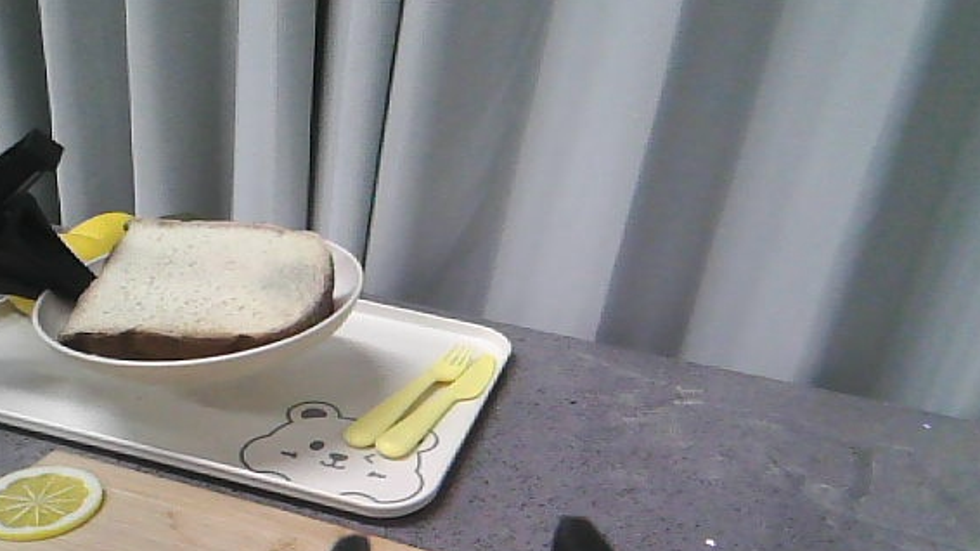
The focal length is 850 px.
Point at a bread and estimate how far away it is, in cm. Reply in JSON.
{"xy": [186, 290], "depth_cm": 50.2}
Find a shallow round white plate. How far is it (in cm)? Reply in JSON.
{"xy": [51, 309], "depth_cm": 50.9}
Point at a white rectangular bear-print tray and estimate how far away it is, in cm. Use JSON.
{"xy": [262, 430], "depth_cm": 54.4}
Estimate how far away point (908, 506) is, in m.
0.552
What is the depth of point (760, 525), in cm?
51.6
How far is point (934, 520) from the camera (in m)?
0.540
